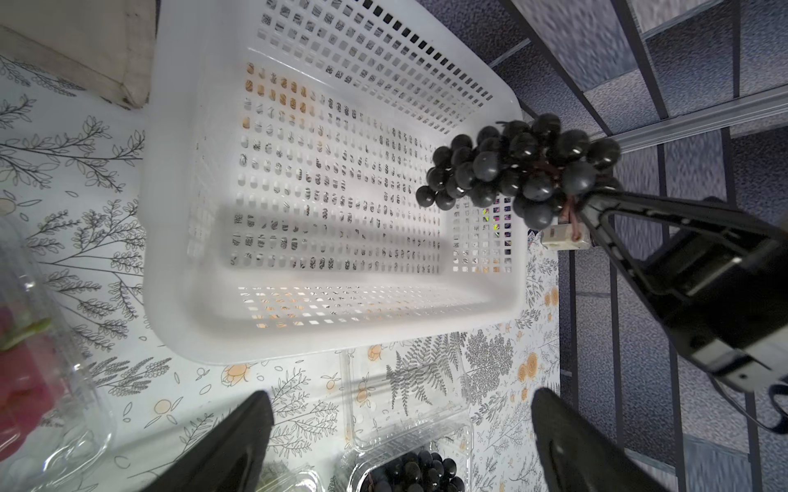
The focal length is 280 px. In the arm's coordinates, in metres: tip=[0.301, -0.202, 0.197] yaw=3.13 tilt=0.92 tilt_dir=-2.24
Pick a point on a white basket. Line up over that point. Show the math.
White basket: pixel (373, 270)
Spot straight below the gripper: (300, 361)
Error right in the picture ≈ 0.110 m
Error up in the picture ≈ 0.068 m
Picture right, in the arm's axes = (cos(yaw), sin(yaw)) = (cos(3.13), sin(3.13)) = (-1.000, 0.012)
Picture up, in the arm's axes = (-sin(yaw), cos(yaw)) = (-0.012, -1.000)
Move = error right × picture right + error up × picture up = 0.110 × (-1.000, 0.012) + 0.068 × (-0.012, -1.000) = (-0.111, -0.067) m
Goal = tip + move = (0.301, -0.202) + (-0.111, -0.067) = (0.190, -0.269) m
Length of the move = √((-0.111)² + (-0.067)²) = 0.130 m
Lined up before moving (within 0.02 m)? 0.130 ≥ 0.02, so no
